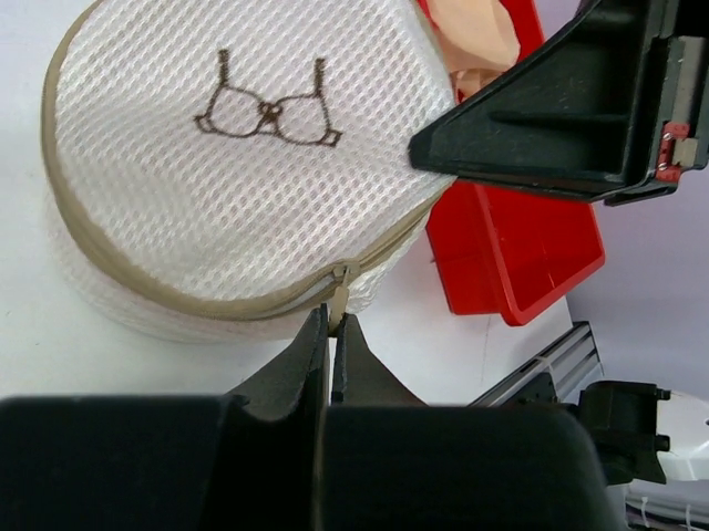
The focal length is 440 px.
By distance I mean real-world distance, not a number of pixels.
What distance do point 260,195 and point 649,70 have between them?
0.144 m

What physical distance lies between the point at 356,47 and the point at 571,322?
61.5 cm

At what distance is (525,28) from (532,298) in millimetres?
381

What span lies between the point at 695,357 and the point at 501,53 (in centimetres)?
49.9

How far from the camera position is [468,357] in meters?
0.463

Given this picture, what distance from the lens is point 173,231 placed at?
159 millimetres

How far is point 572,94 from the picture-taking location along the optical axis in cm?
16.5

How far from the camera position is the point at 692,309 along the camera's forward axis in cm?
59.5

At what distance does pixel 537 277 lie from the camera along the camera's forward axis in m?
0.527

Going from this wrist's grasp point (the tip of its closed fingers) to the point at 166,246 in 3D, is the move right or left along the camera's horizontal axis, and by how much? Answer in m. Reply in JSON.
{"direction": "left", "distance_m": 0.063}

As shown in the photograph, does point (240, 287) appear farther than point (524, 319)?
No

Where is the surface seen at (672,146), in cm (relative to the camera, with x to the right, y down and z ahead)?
(10.7, -4.1, 14.3)

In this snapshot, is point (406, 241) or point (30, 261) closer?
point (406, 241)

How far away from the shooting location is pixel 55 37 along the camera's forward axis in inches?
9.75

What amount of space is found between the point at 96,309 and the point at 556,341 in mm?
581

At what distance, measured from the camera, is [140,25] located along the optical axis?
0.158 metres

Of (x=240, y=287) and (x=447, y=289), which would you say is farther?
(x=447, y=289)

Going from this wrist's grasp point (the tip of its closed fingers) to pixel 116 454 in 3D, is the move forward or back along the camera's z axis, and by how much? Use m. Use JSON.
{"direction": "back", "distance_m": 0.118}

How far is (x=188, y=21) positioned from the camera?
0.526 feet

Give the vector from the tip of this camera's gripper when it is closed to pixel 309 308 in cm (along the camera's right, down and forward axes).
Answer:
(-1.1, -0.3, 1.6)

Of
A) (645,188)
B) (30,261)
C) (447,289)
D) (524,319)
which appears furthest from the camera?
(447,289)

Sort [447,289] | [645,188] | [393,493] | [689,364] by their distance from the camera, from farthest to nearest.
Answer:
[689,364]
[447,289]
[645,188]
[393,493]

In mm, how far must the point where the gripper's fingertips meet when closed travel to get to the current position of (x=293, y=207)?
47

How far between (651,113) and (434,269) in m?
0.310

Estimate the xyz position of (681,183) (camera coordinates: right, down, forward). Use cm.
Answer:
(44.1, -11.5, 57.5)

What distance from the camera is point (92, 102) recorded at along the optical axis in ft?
0.516

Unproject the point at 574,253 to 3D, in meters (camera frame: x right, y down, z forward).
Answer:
(0.305, -0.020, 0.595)
